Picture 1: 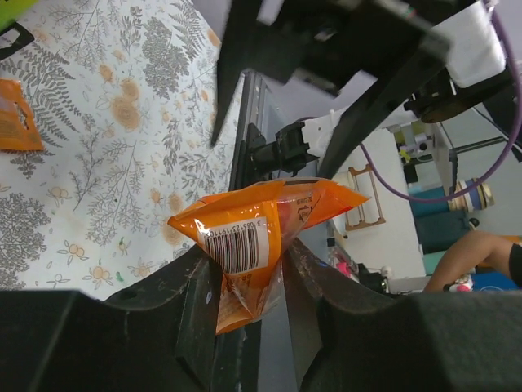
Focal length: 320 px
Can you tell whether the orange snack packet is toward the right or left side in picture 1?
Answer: Left
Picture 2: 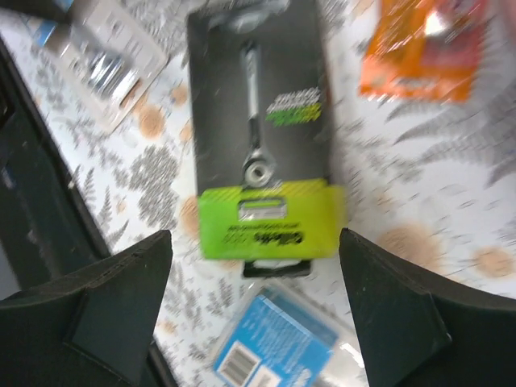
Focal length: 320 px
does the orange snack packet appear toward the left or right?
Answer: Right
